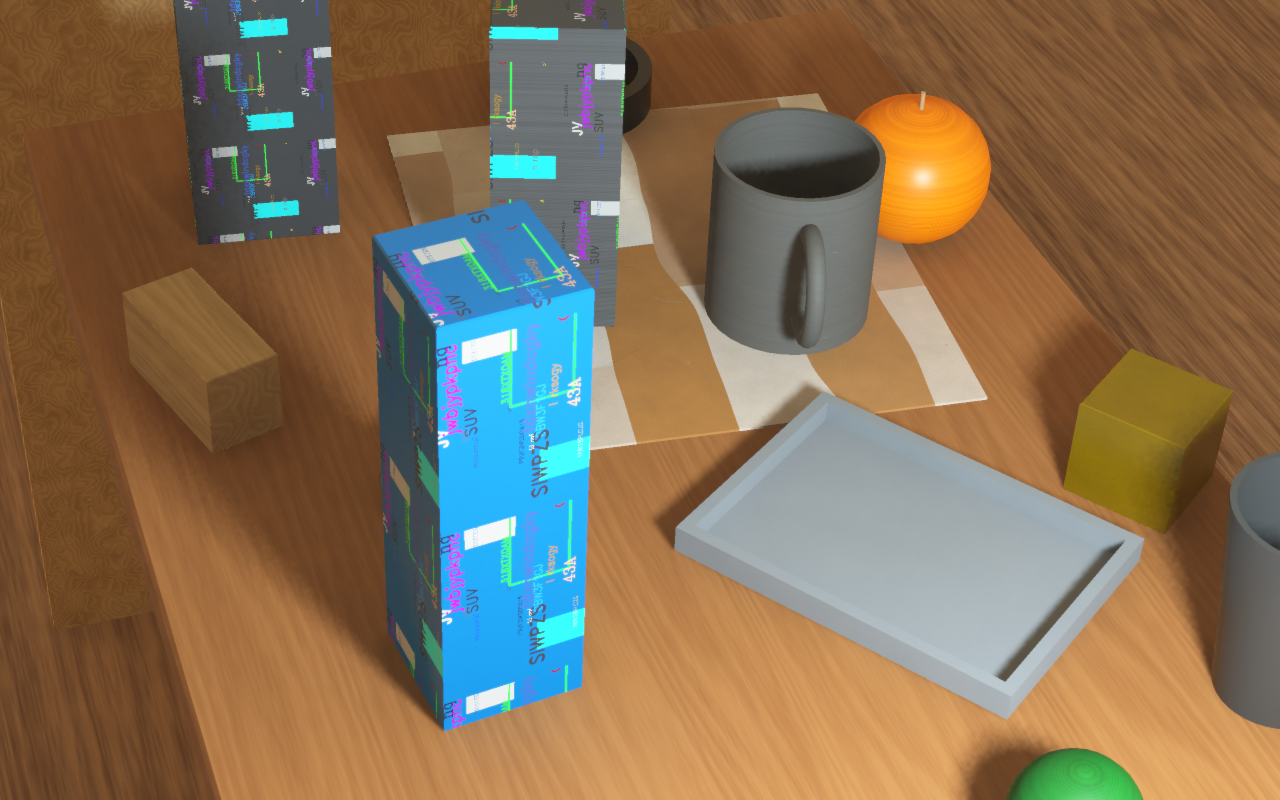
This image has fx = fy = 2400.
Determine whether the box seen at column 484, row 457 or the tray seen at column 912, row 551 is closer to the camera.
the box
What distance is point column 1232, row 250 from the camera at?
about 2.54 m
From the tray seen at column 912, row 551, how far is the cube seen at column 1147, row 440?
about 0.12 m
Distance of point column 1003, row 194 from the lens?
about 2.60 m
